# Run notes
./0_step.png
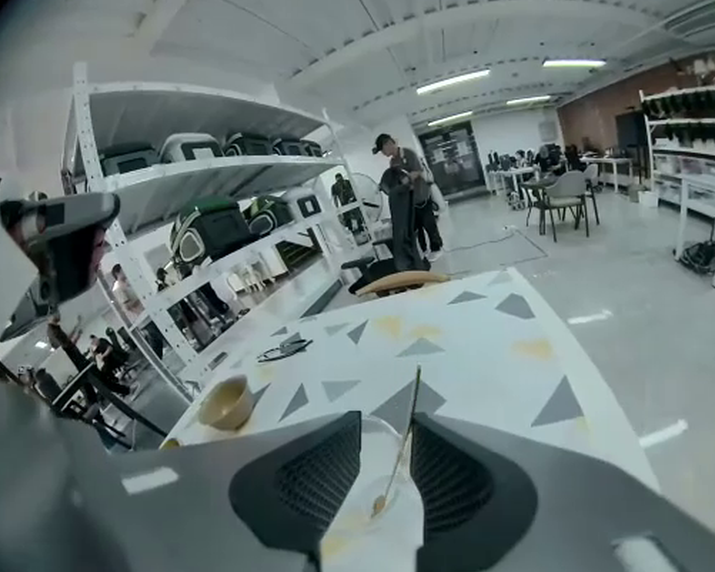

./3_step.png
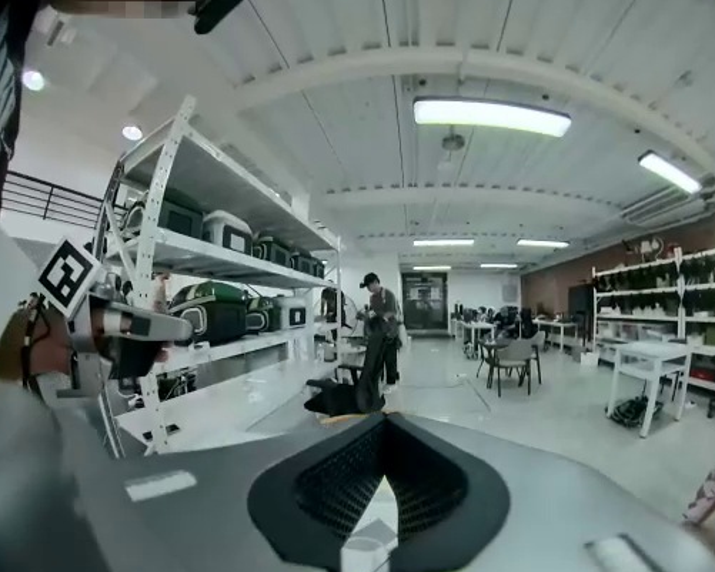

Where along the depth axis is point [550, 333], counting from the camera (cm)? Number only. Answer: 405.6
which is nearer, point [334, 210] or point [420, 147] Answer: point [420, 147]
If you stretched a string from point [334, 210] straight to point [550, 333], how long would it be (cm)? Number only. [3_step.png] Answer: 575.6
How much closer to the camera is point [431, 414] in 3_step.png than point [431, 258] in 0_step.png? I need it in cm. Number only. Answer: 72.0
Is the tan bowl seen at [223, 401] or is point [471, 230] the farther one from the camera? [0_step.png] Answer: point [471, 230]
